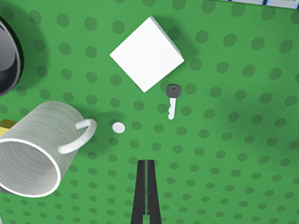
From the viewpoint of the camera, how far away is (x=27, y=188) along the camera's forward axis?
257 millimetres

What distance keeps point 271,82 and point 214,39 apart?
96mm

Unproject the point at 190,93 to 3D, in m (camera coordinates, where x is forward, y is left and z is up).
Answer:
(0.280, -0.056, 0.026)

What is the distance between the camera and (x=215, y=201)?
374 millimetres

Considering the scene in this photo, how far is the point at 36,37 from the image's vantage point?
254mm

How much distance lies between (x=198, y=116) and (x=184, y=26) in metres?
0.12

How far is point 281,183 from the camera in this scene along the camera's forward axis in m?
0.35

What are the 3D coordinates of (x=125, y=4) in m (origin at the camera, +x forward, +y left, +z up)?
(0.233, 0.028, 0.124)

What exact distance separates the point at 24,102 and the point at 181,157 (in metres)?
0.25

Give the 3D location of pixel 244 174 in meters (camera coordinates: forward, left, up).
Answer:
(0.342, -0.156, -0.103)

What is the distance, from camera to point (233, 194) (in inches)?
14.32

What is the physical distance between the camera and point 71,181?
0.37 m

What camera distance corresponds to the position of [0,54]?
0.862ft

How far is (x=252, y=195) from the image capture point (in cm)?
36.3

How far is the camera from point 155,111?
0.969 ft
